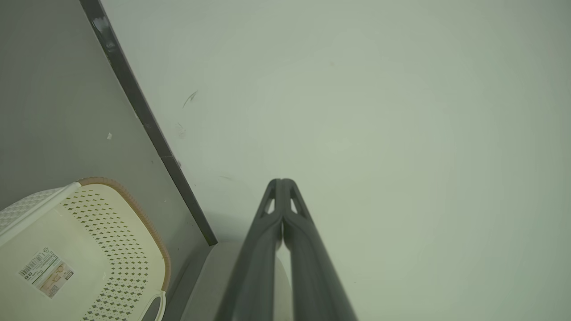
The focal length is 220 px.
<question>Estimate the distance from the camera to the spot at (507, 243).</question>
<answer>665 millimeters.</answer>
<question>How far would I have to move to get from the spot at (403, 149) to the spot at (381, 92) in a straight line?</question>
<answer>168 millimeters.</answer>
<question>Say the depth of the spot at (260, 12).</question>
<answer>432 millimeters.</answer>
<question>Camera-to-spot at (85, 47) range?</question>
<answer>456 millimeters.</answer>
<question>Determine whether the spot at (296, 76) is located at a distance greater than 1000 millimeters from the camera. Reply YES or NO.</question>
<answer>NO.</answer>
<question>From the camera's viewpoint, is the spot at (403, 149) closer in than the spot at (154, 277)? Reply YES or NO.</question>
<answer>NO.</answer>
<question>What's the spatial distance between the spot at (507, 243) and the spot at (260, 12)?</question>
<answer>1008 millimeters.</answer>
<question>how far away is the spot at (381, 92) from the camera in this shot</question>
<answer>485 millimeters.</answer>
